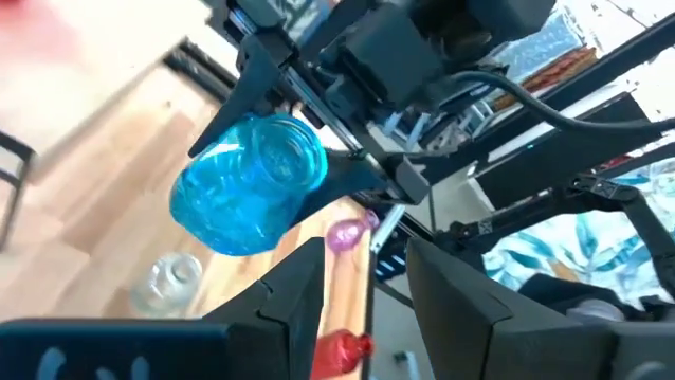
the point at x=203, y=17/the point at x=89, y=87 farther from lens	the point at x=203, y=17
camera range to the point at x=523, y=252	2.216 metres
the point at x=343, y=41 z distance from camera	0.211 metres
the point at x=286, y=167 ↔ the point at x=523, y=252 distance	2.420 metres
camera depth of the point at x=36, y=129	0.293 metres
